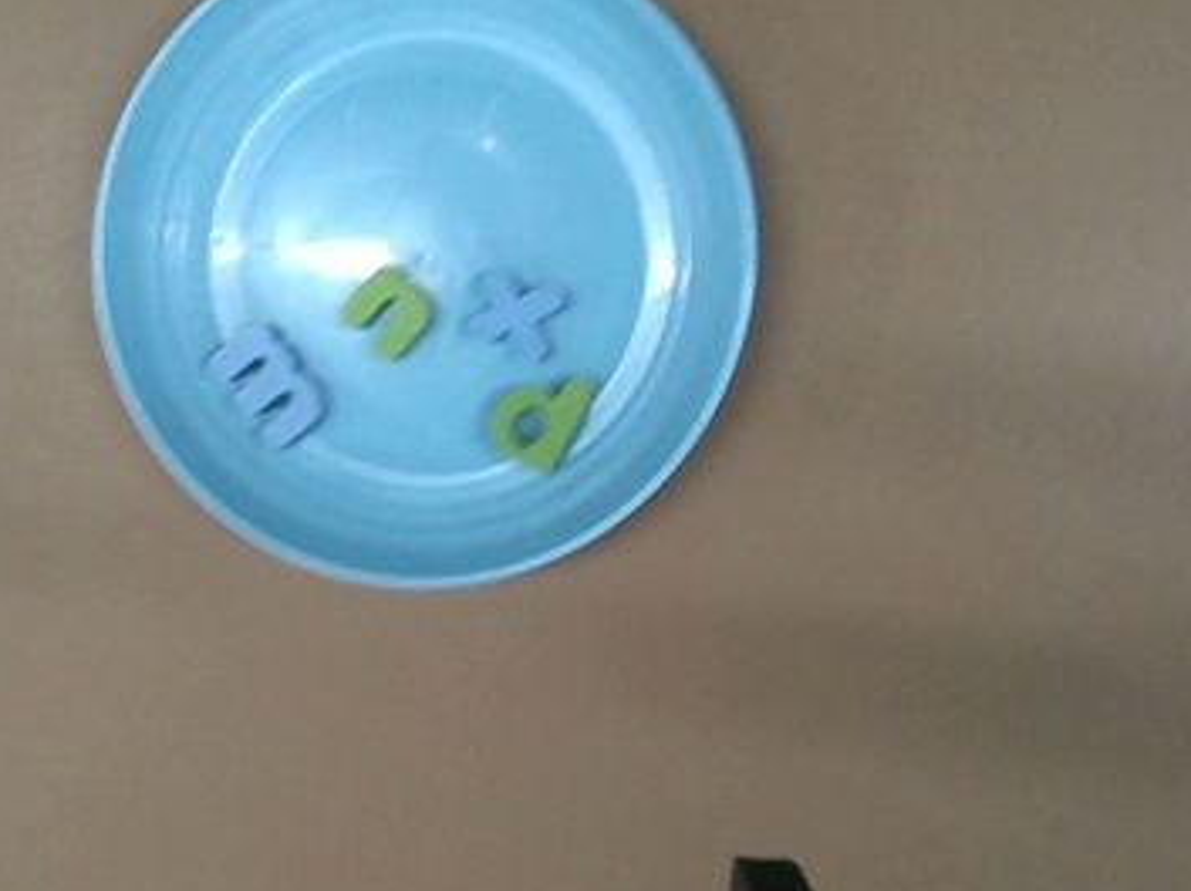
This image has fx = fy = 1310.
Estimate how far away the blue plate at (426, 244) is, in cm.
39.4
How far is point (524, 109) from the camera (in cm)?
40.1
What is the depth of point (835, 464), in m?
0.404
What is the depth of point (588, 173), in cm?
40.1
